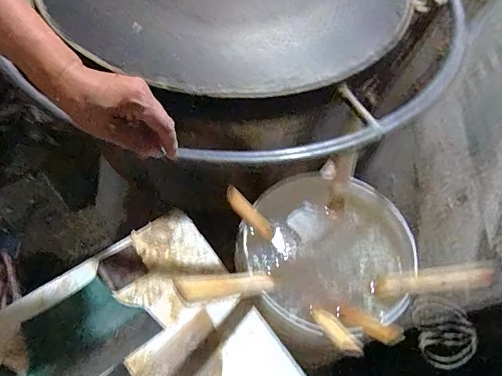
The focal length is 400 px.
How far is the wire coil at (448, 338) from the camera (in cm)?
66.8
